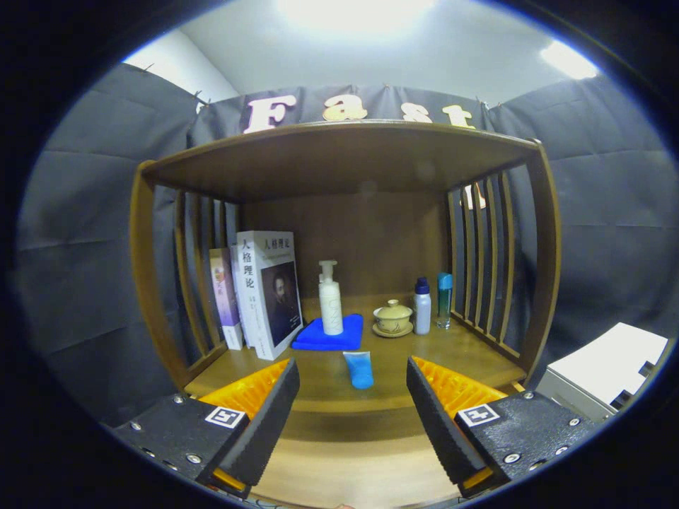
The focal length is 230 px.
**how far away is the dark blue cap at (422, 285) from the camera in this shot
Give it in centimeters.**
44.5 centimeters

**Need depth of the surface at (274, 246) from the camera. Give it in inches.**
16.6 inches

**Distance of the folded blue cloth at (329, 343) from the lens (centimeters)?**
42.1 centimeters

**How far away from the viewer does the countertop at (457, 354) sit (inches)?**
13.3 inches

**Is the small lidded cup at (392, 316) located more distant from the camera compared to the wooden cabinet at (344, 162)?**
yes

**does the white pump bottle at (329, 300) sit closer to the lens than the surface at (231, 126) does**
yes

